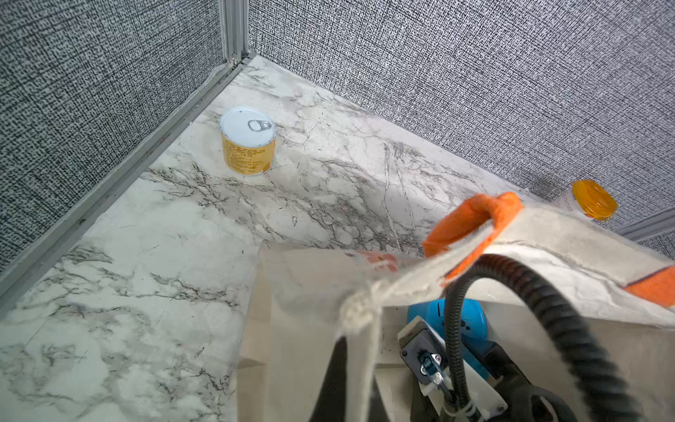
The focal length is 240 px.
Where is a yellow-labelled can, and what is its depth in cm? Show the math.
Position in the image: (249, 140)
Edges: (222, 141), (275, 141)
Apparent size = 275 - 222 = 53 px
Physical size ≈ 7.0 cm
Depth = focal length * physical size / apparent size = 240 * 7.0 / 53 = 31.7 cm
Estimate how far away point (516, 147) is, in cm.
59.8
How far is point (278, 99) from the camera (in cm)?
47.1
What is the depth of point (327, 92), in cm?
53.5
